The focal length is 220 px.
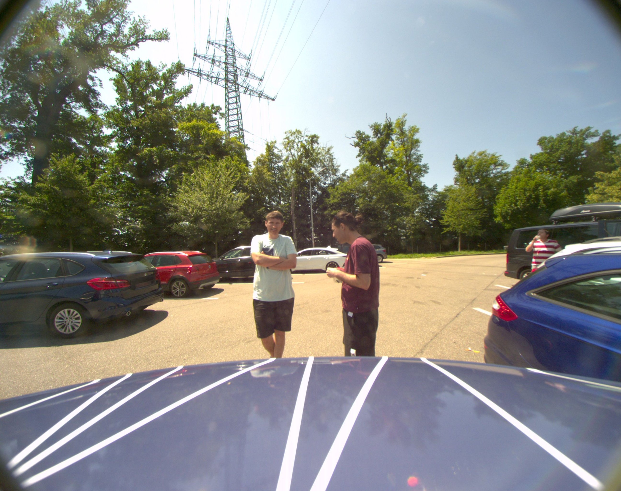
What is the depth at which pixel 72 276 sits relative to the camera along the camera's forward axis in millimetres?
3876

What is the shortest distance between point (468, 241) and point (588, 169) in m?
34.4

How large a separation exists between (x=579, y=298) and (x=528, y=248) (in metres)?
5.94

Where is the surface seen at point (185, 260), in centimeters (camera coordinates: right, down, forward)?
(-407, 42, 704)

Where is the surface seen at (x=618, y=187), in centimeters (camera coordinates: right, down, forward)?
(1927, -380, 1368)

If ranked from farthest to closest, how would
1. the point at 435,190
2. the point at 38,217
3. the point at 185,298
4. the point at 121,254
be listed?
the point at 435,190 > the point at 121,254 > the point at 38,217 > the point at 185,298

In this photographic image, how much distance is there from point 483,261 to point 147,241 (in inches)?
1129

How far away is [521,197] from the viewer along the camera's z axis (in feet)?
78.9

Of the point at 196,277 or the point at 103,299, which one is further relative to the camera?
the point at 196,277

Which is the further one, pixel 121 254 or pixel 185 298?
pixel 121 254

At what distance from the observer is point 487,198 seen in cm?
3514

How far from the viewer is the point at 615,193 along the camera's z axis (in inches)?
541

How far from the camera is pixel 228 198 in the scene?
19.0 metres

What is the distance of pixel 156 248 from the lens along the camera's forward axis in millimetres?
20281

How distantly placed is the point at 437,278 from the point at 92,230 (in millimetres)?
17872

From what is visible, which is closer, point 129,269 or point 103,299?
point 103,299

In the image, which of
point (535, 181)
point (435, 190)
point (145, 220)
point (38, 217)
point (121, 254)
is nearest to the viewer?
point (38, 217)

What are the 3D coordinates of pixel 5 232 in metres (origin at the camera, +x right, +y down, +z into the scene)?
(-22.68, -1.15, 16.18)

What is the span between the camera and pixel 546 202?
2326cm

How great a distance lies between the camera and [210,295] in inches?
303

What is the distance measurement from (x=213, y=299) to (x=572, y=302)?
7.69 m

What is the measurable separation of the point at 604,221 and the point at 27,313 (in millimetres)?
12146

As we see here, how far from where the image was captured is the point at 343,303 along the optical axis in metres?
1.71
